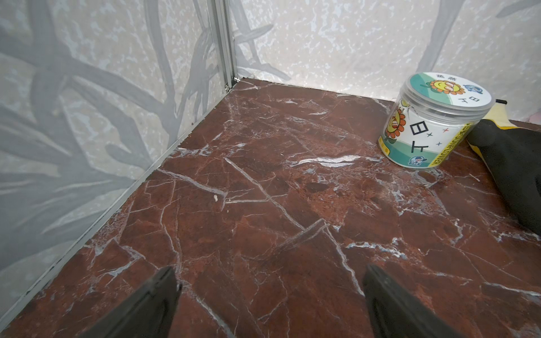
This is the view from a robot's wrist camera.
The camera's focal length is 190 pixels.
How far to the side of the end effector does the can seen at (442, 103) lie (millimeters)? Roughly is fine. Say it as you would aloud. -> One hundred seventy-five millimetres to the right.
What forward advance puts the fingertips level with the can seen at (442, 103) (millimeters)? Roughly is fine. Say it as you would aloud. -> One hundred thirty-six millimetres.
